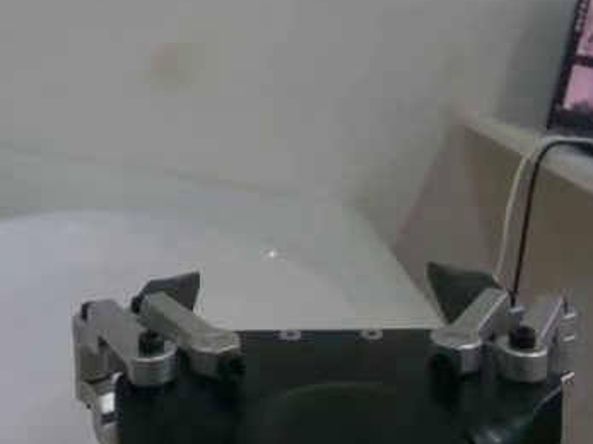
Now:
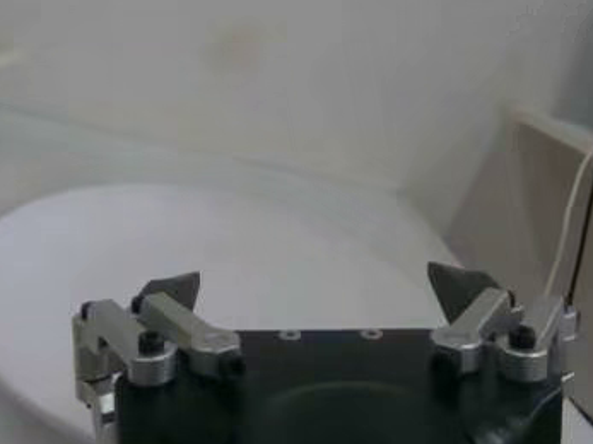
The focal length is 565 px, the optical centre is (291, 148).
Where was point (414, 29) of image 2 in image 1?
[354, 39]
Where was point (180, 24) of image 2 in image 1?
[116, 44]
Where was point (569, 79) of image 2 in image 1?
[510, 81]
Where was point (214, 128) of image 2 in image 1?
[158, 148]
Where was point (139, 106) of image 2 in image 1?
[79, 129]
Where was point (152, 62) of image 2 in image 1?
[90, 83]
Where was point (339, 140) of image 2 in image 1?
[285, 153]
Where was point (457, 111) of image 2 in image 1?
[402, 119]
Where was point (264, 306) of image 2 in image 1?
hidden
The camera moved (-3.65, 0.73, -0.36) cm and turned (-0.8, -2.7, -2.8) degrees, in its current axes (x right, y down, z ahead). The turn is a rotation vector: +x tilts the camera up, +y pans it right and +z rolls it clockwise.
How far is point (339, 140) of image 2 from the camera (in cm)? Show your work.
Same point in image 1: (285, 153)
Lens distortion: small
Without the rotation = (285, 153) rotated by (0.8, 2.7, 2.8) degrees = (312, 145)
Disparity in x = 312 - 339 = -27 px
Pixels from centre = 312 - 291 = 21 px
Depth = (focal length × move right - pixels from centre × move ahead) / disparity = (565 × (-3.65) - 21 × (-0.36)) / (-27) = (-2062.25 - (-7.56)) / (-27) = -2054.69 / (-27) = 76.1 cm
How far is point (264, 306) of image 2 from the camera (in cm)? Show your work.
Same point in image 1: hidden, so can't triangulate
Depth ≈ 41.0 cm
